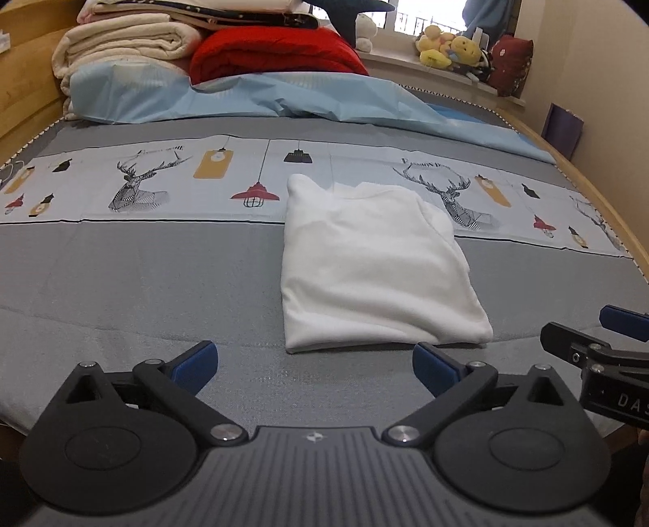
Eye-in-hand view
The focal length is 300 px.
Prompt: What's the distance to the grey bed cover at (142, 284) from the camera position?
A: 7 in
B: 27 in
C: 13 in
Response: C

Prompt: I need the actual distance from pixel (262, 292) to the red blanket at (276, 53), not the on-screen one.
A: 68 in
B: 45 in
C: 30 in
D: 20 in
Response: C

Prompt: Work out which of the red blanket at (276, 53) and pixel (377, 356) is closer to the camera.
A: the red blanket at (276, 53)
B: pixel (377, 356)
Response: B

